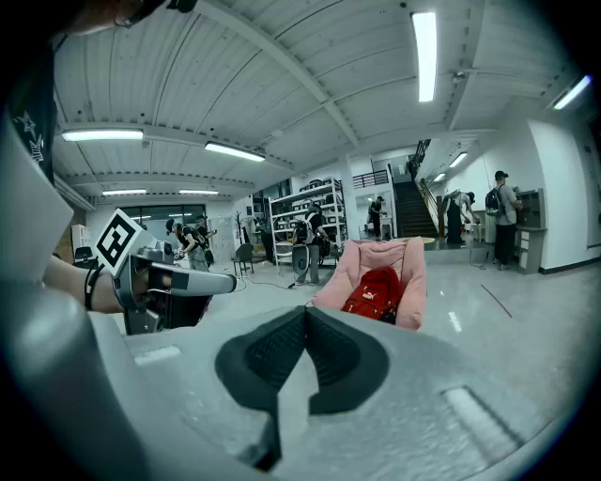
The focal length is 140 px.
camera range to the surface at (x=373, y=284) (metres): 1.0
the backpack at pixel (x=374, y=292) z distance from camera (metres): 1.0
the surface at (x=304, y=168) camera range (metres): 4.1
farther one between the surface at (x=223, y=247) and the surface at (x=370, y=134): surface at (x=223, y=247)
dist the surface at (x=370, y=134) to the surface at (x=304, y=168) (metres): 2.1
